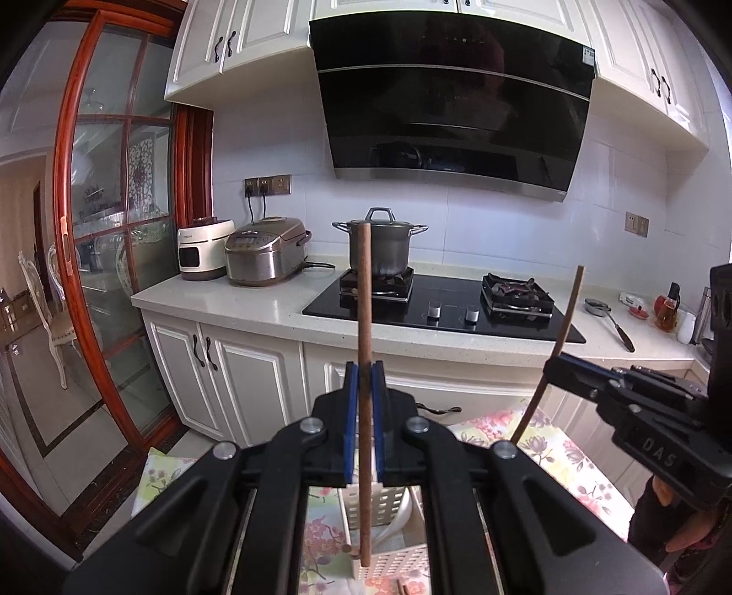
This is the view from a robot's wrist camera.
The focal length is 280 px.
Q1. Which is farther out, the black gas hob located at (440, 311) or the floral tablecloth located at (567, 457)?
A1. The black gas hob.

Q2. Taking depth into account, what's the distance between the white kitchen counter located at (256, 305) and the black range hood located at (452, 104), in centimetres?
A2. About 87.6 cm.

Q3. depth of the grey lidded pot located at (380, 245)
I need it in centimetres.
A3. About 80.1 cm.

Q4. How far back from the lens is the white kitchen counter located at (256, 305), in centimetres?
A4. About 80.0 cm.

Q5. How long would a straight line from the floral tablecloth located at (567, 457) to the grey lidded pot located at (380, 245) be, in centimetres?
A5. About 71.9 cm.

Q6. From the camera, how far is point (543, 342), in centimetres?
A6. About 60.8 cm.

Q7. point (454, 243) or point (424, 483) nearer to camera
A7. Point (424, 483).

